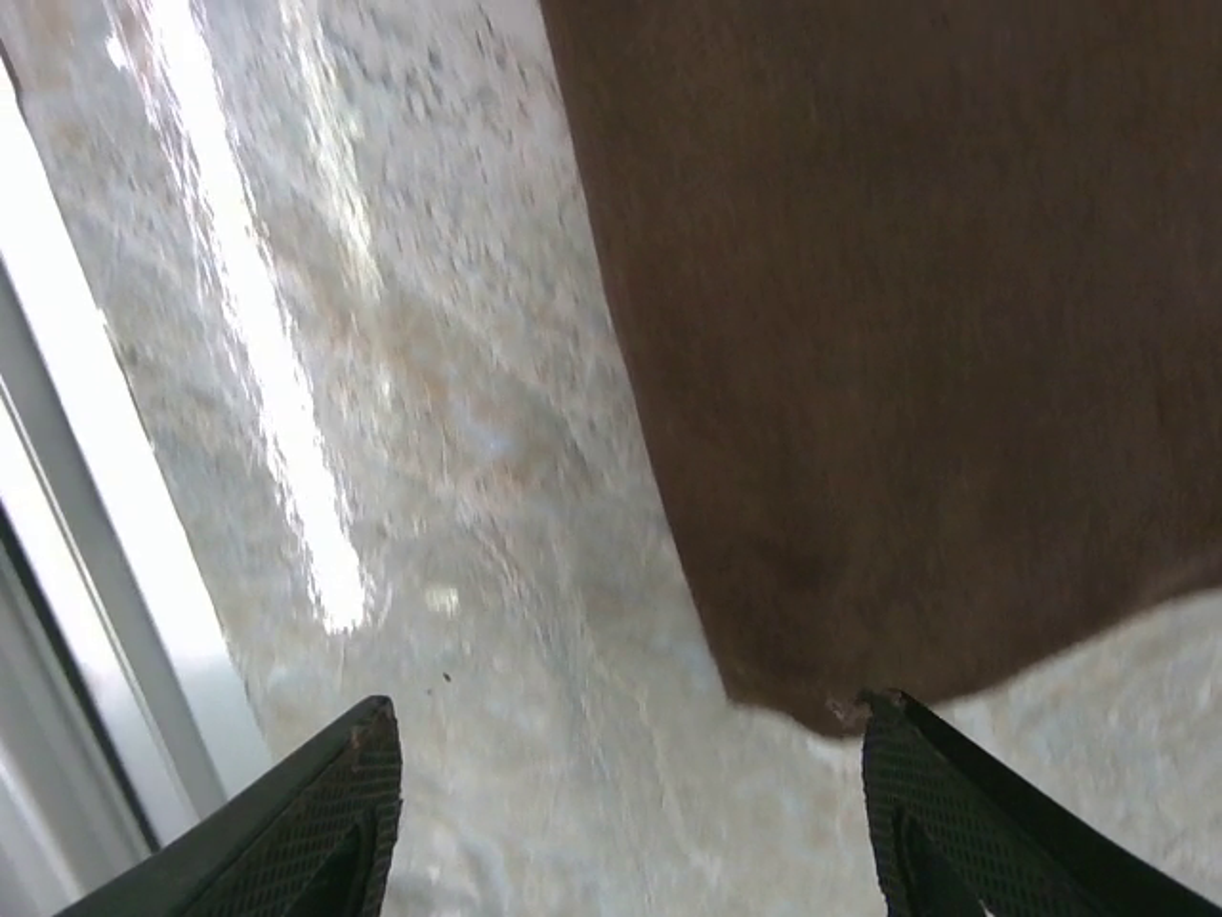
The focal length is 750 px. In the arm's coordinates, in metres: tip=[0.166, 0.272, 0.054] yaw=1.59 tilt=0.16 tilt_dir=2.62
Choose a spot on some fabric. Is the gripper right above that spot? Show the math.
Fabric: at (909, 237)
Where the gripper would land: (608, 566)
Gap right in the image ≈ 0.042 m
Gap up in the image ≈ 0.059 m
Image right, in the arm's axes = (cos(yaw), sin(yaw)) = (cos(1.59), sin(1.59)) = (-0.019, 1.000)
Image up, in the arm's axes = (-sin(yaw), cos(yaw)) = (-1.000, -0.019)
Move = gap right * image right + gap up * image up = 0.042 * (-0.019, 1.000) + 0.059 * (-1.000, -0.019) = (-0.060, 0.041) m
New position = tip + move = (0.166, 0.272) + (-0.060, 0.041) = (0.106, 0.313) m
Length of the move = sqrt((-0.060)^2 + 0.041^2) = 0.073 m
Lined up (within 0.02 m)? 0.073 >= 0.02, so no
